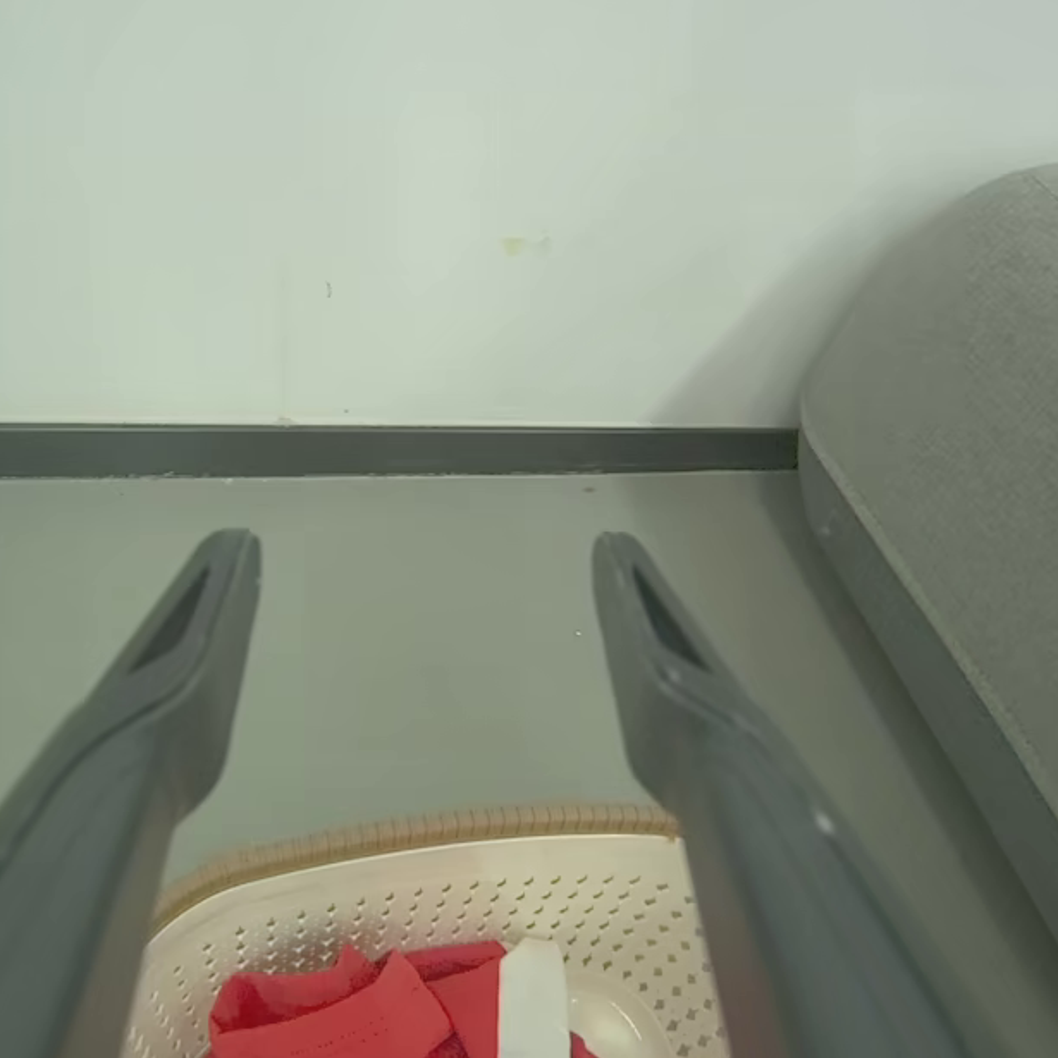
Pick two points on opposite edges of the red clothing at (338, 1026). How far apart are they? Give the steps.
True size ≈ 12.1 cm
Opposite edges: (210, 1026), (498, 1026)
Size in the image = 498 - 210 = 288 px
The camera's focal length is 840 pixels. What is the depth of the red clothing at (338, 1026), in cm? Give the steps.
Depth = focal length * true size / size in the image = 840 * 12.1 / 288 = 35.3 cm
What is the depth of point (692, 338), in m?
0.63
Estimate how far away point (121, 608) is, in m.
0.54
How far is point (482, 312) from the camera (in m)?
0.58
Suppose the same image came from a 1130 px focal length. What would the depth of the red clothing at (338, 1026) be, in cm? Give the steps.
Depth = focal length * true size / size in the image = 1130 * 12.1 / 288 = 47.5 cm
